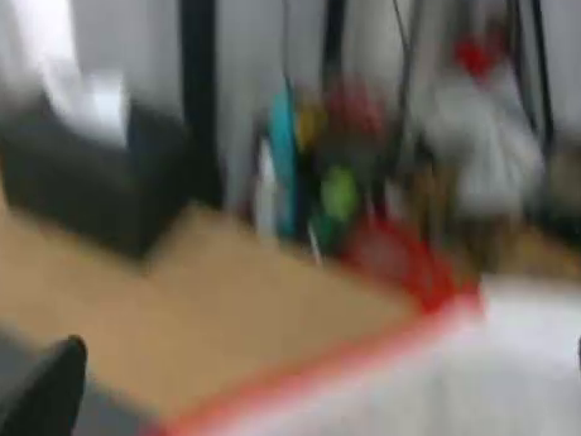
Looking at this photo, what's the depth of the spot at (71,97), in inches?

28.4

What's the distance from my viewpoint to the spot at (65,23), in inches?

30.4

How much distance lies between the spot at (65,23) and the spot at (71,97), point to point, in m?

0.095

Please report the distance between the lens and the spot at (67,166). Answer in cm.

67.5

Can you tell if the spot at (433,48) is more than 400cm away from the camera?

No

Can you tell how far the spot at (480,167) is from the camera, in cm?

188.2

